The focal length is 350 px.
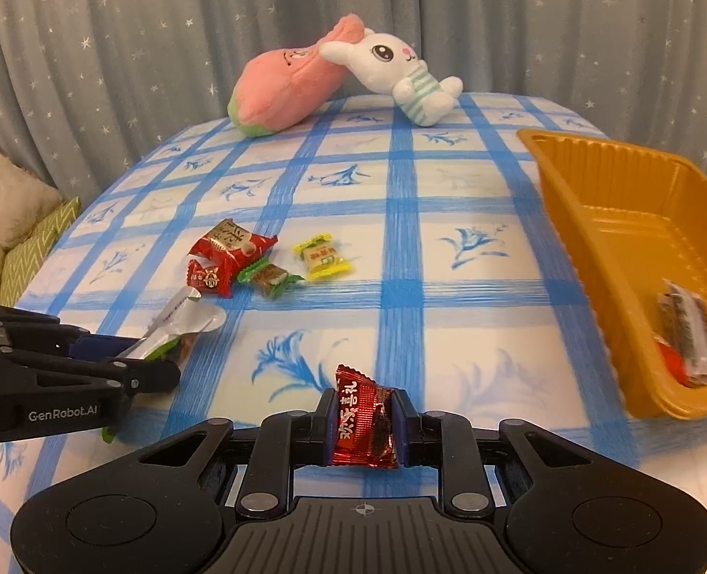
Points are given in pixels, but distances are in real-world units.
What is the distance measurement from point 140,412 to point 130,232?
0.847 feet

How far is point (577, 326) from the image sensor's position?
7.68 inches

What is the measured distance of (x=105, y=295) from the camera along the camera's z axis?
0.931 ft

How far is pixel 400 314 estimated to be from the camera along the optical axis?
223mm

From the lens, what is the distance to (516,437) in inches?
2.95

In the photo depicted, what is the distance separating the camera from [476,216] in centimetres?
29.0

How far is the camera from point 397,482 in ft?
0.483

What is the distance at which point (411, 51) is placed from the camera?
0.419 metres

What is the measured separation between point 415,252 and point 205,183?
0.296 meters

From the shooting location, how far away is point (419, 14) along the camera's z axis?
53.8cm

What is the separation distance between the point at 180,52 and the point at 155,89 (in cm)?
12.0

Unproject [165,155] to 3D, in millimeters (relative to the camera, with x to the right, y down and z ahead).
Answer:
(-340, -244, 559)

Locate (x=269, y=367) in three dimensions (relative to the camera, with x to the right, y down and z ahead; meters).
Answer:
(-0.050, 0.047, 0.206)

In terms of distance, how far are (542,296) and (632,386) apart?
92 millimetres

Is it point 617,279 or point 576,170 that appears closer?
point 617,279

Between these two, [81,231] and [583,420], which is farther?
[81,231]

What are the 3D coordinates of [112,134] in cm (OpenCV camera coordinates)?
(-63.1, -41.2, 72.5)

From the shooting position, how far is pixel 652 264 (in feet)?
0.736

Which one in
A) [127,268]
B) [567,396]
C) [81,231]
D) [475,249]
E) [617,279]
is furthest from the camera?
[81,231]

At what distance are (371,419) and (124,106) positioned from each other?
970 mm

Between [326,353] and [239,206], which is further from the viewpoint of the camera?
[239,206]

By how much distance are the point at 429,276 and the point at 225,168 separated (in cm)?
33.2

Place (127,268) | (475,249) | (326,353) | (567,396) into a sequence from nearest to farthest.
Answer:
(567,396) < (326,353) < (475,249) < (127,268)
